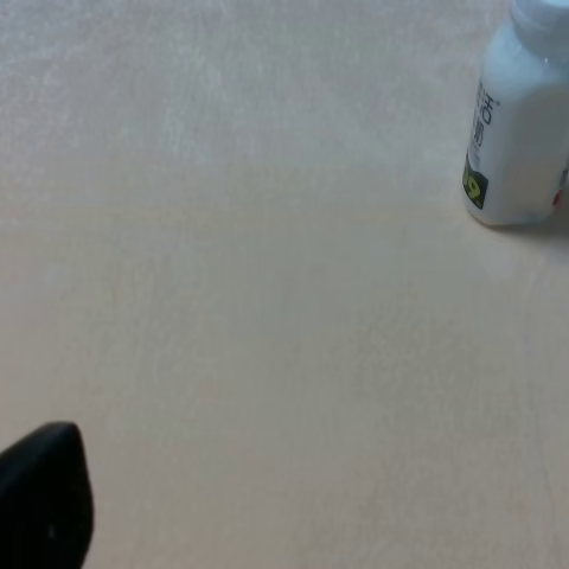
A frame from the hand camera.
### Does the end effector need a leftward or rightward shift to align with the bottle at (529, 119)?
Right, no doubt.

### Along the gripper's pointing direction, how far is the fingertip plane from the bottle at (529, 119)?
It's 9.8 in.

